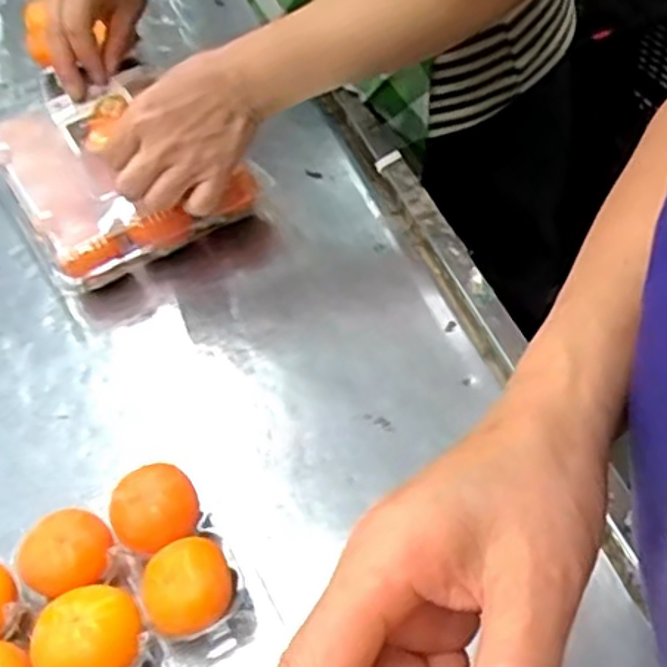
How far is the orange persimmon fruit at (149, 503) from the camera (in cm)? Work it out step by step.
Edges: (111, 526), (194, 486)
Actual span ~ 5.3 cm
Span in the image = sqrt((194 - 111)**2 + (526 - 486)**2) = 92 px
Focal length ~ 820 px
Distance = focal length * actual span / span in the image = 820 * 5.3 / 92 = 47.2 cm
